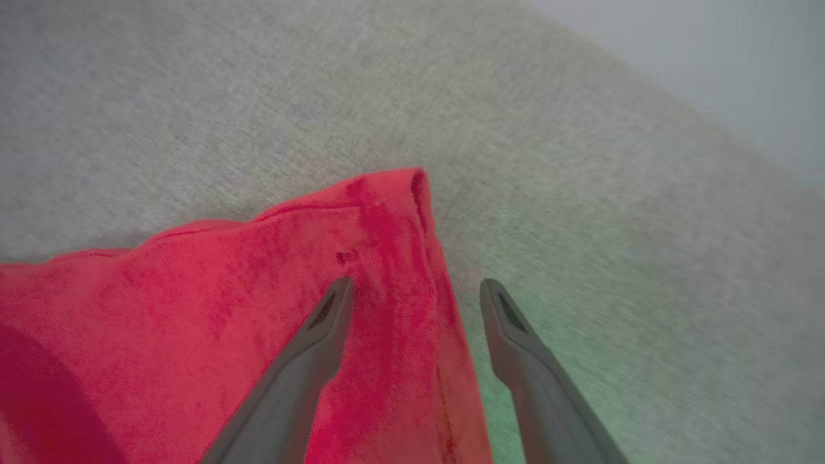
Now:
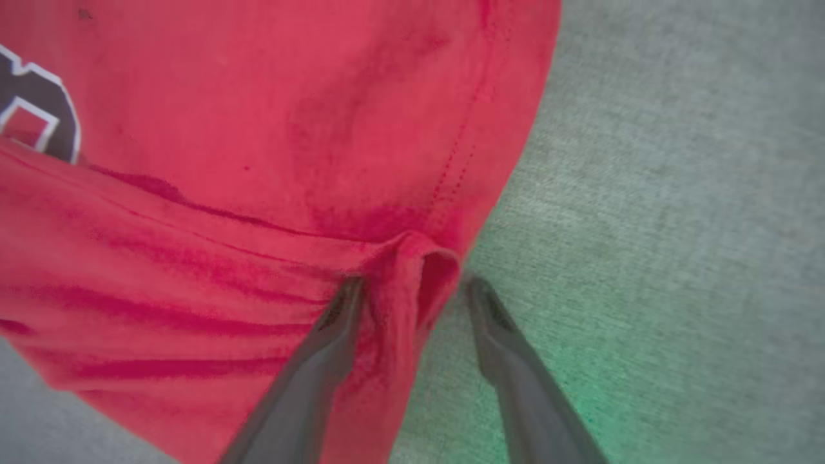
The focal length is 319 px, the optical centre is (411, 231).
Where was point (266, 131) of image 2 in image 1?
out of view
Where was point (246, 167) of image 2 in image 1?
out of view
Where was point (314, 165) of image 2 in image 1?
out of view
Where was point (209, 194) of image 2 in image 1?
out of view
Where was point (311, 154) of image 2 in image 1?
out of view
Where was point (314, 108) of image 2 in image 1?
out of view
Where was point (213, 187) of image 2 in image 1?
out of view
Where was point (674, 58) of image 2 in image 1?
out of view
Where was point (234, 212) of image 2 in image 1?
out of view
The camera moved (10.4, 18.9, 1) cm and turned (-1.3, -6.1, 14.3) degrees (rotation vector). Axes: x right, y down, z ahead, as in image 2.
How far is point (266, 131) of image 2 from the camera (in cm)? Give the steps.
Same point in image 1: out of view, so can't triangulate
Depth by eye ≈ 10.4 cm
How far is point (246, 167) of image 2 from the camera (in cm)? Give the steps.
Same point in image 1: out of view, so can't triangulate
Depth by eye ≈ 10.5 cm
